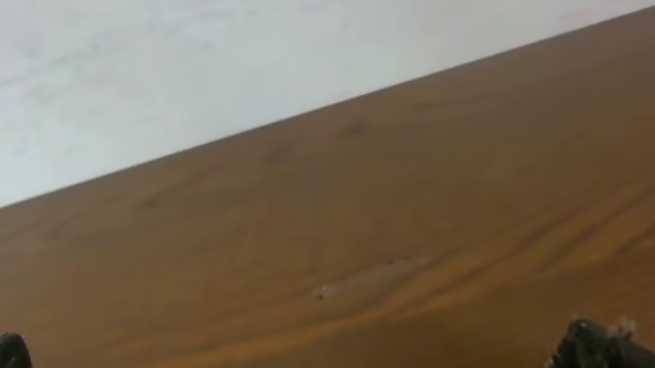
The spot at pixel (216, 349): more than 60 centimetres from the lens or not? No
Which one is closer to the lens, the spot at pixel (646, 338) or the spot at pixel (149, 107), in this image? The spot at pixel (646, 338)
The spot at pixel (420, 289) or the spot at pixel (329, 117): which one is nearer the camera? The spot at pixel (420, 289)
